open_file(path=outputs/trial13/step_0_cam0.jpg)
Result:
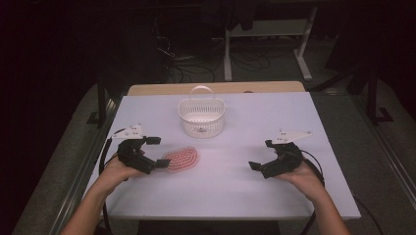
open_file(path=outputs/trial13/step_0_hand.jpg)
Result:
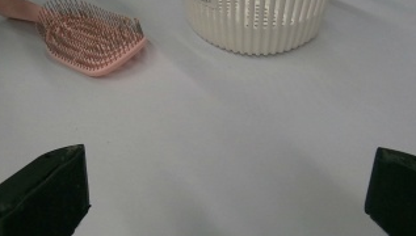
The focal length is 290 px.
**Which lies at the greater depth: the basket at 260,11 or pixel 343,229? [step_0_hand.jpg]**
basket at 260,11

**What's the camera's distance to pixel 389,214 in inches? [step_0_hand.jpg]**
3.2

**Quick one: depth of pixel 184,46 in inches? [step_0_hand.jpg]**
11.5

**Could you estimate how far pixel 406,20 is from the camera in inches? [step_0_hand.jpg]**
11.8

